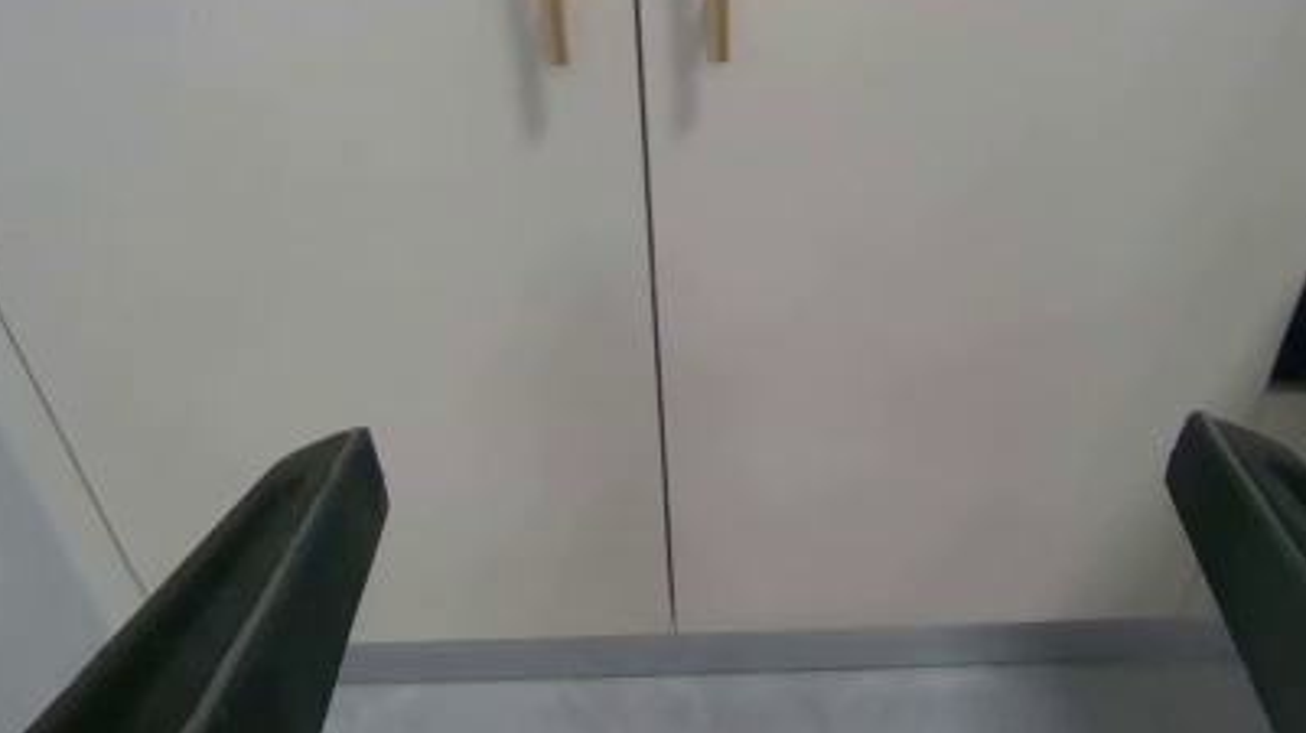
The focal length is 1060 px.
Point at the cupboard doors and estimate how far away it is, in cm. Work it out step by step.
Position in the image: (972, 232)
Endpoints: (659, 267), (1301, 267)
Span in the image = 1301 - 659 = 642 px
Physical span ≈ 40.9 cm
Distance from the camera = focal length · physical span / span in the image = 1060 · 40.9 / 642 = 67.5 cm
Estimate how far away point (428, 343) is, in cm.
67.9
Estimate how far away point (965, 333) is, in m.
0.691
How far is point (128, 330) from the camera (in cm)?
65.8
